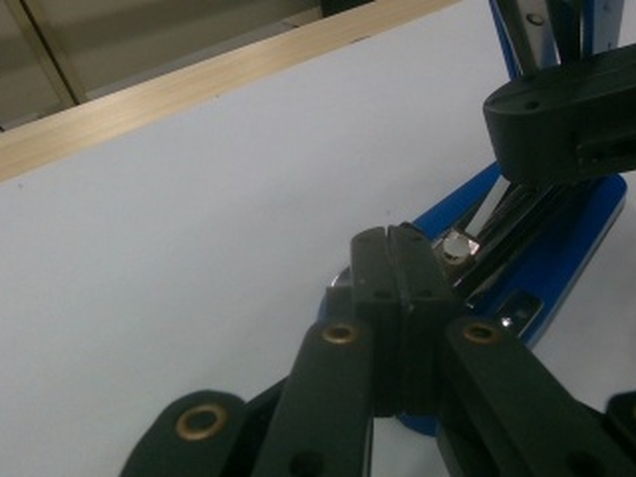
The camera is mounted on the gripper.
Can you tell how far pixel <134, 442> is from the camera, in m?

0.122

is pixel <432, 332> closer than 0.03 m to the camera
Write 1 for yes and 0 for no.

0

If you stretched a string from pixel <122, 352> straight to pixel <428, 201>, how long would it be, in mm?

127

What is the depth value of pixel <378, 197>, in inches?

7.3

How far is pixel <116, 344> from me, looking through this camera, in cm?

14.4

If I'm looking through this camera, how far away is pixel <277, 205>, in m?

0.186

